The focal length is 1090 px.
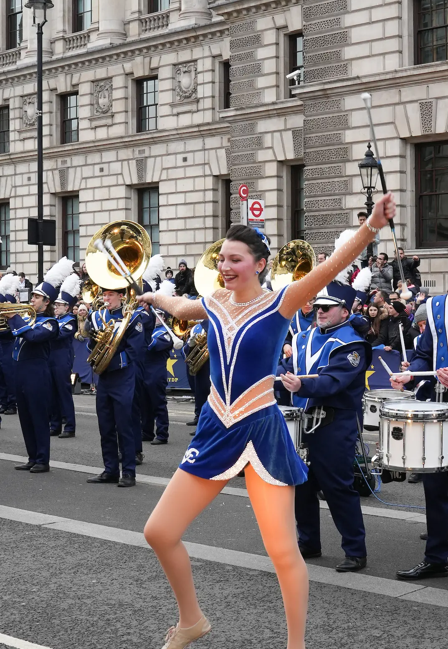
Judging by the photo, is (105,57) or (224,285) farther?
(105,57)

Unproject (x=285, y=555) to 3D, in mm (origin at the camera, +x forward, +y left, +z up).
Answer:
(4881, -276, -1029)

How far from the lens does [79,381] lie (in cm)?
2135

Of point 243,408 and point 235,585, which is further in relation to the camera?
point 235,585

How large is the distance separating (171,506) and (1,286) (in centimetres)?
798

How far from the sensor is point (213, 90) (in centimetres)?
3315

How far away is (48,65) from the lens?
38360 millimetres

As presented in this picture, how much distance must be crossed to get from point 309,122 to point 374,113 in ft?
7.05

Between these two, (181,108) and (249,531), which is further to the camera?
(181,108)

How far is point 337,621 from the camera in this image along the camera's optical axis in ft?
20.0

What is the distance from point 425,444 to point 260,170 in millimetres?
24413

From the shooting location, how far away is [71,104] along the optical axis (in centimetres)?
3842

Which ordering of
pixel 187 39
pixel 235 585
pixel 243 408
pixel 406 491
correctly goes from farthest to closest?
pixel 187 39 > pixel 406 491 > pixel 235 585 > pixel 243 408

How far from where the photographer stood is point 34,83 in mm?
38784

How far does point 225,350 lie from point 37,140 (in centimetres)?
2583

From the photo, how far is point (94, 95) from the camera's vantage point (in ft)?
121

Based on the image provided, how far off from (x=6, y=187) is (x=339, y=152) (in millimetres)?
18011

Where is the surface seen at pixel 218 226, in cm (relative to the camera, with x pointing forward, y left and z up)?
(3356, 15, 302)

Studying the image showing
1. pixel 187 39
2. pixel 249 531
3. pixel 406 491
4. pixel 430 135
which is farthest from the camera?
pixel 187 39

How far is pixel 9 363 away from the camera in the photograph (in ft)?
55.6

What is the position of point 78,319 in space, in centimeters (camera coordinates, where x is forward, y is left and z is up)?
(2065, 275, 10)

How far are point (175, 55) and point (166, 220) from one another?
5.22m

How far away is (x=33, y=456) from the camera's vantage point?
11876 millimetres
